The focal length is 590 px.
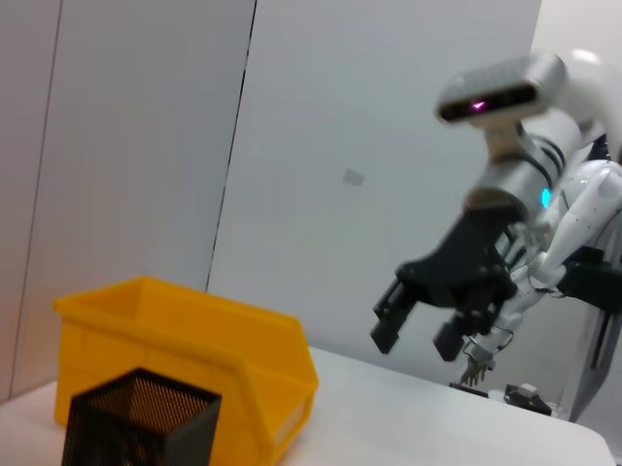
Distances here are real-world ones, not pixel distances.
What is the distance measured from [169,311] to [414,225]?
40.4cm

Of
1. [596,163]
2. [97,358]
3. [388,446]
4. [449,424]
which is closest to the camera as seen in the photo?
[97,358]

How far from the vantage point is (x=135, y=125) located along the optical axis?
0.667 m

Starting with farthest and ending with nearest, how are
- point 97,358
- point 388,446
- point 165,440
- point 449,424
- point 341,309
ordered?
1. point 341,309
2. point 449,424
3. point 388,446
4. point 97,358
5. point 165,440

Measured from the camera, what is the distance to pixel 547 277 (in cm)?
191.7

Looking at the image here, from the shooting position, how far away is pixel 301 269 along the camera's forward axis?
3.034 feet

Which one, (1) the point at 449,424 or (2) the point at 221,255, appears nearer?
(1) the point at 449,424

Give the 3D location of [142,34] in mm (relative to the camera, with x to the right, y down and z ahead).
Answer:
(-174, -217, 642)

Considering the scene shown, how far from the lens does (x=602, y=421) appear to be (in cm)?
201.0

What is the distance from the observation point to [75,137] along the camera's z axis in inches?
22.62

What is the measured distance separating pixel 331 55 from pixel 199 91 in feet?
0.693

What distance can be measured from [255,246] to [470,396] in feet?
1.273

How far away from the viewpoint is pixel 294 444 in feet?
1.948

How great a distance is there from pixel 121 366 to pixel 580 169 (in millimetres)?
1866

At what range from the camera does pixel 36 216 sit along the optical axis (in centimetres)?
54.9

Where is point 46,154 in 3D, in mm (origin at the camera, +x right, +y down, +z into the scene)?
(-234, -73, 542)

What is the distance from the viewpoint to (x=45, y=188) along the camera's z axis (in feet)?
1.806

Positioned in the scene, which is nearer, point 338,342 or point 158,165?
point 158,165

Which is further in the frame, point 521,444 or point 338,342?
point 338,342

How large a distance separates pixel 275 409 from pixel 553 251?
155.5cm

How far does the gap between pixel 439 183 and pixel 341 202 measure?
147mm

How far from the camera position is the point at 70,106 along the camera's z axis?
55.9 centimetres

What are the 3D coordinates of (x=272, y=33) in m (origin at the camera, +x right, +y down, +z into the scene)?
(-0.048, -0.304, 0.894)
